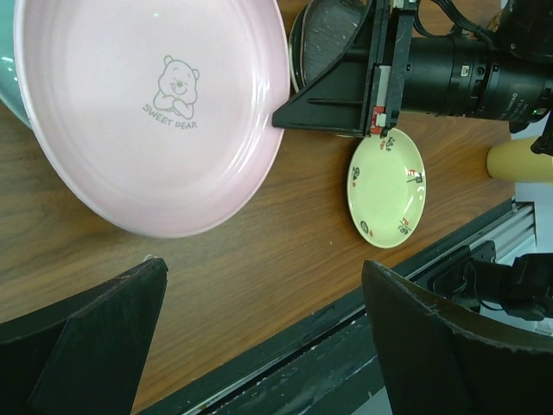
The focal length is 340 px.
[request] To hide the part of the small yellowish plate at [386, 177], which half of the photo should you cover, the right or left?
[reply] Right.
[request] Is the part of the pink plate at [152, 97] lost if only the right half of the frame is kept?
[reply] Yes.
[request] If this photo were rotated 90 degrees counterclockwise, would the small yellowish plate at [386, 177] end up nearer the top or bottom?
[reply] Top.
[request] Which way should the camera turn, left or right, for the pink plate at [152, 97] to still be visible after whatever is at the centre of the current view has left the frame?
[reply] Left.
